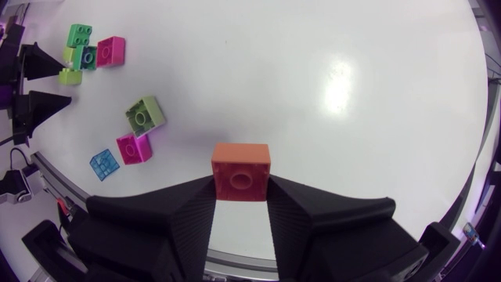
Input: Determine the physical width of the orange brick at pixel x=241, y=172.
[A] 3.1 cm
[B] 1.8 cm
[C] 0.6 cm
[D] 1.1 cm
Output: A
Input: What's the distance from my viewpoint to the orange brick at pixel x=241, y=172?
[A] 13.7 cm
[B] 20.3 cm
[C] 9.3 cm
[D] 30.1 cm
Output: C
